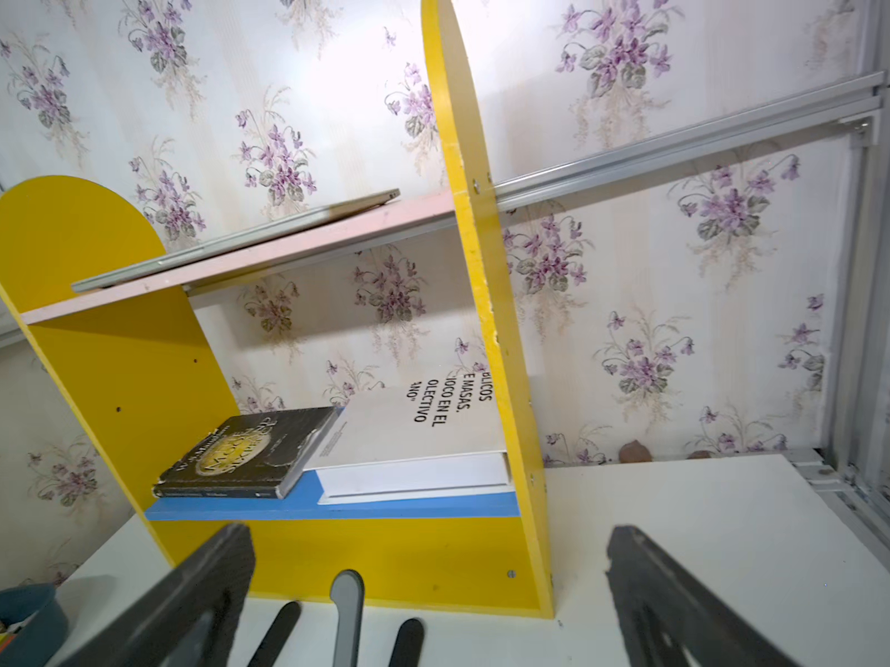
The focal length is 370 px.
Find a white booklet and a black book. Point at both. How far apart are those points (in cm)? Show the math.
White booklet: at (413, 441), depth ≈ 39.6 cm
Black book: at (249, 459), depth ≈ 50.1 cm
Difference in the image plane ≈ 22.8 cm
Depth difference = 50.1 − 39.6 = 10.5 cm
Distance = √(difference in the image plane² + depth difference²) = √(22.8² + 10.5²) = 25.1 cm
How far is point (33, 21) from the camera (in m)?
0.55
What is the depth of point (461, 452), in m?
0.36
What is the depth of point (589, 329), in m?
0.53
